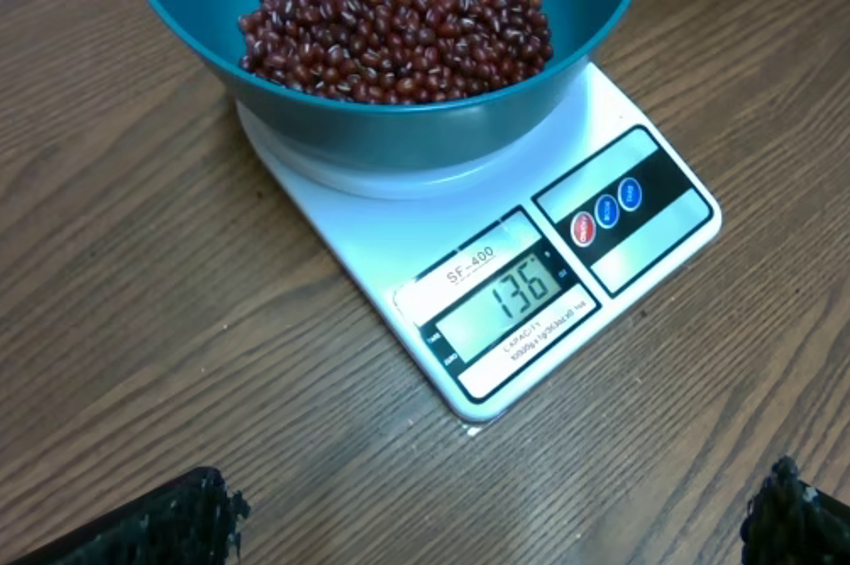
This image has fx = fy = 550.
> How do I reposition the tool tip sideways and up or down so it's aimed at the bowl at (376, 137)?
Left by 3.8 centimeters; up by 4.4 centimeters
> Which way is the display at (520, 290) from the fingertips, left or right, and how far?
Right by 0.8 centimeters
> You're looking through the wrist camera. How would you move to aim straight at the round blue MODE button at (629, 186)?
Right by 5.7 centimeters; up by 1.2 centimeters
> How far forward along the approach axis does the round blue MODE button at (629, 186) sit relative to the gripper's fingertips?
17.4 centimeters
